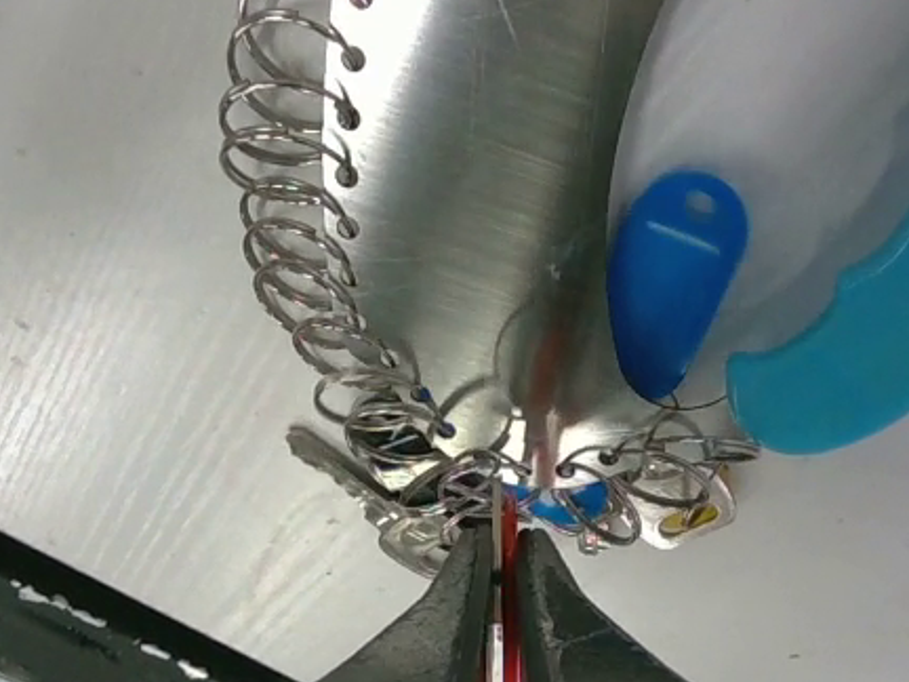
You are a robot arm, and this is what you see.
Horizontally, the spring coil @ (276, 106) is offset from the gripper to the left.
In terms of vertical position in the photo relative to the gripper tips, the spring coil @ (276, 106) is further up.
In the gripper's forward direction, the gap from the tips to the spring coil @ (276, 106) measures 5.9 centimetres.
